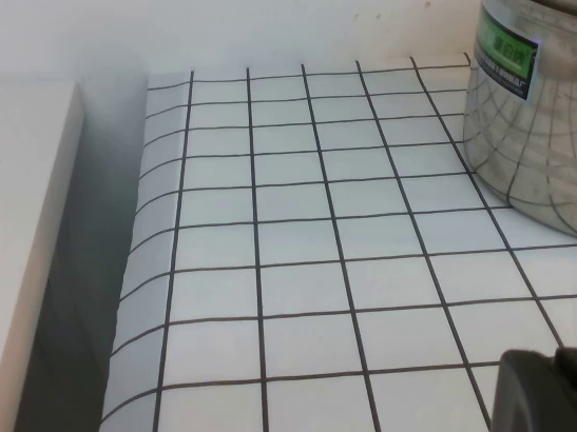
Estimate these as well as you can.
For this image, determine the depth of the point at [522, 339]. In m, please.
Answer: Approx. 0.318 m
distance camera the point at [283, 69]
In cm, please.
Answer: Approx. 56.8 cm
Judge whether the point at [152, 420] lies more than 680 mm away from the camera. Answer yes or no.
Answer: No
